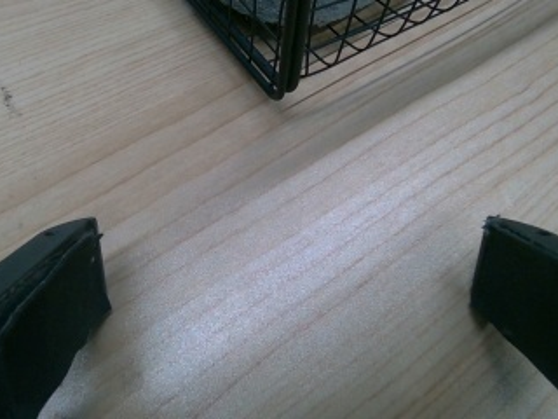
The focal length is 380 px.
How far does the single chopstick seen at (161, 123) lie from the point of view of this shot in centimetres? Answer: I can't spot any single chopstick.
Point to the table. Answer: (253, 288)
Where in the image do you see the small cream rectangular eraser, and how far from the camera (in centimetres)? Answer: I can't answer that: there isn't a small cream rectangular eraser in the photo.
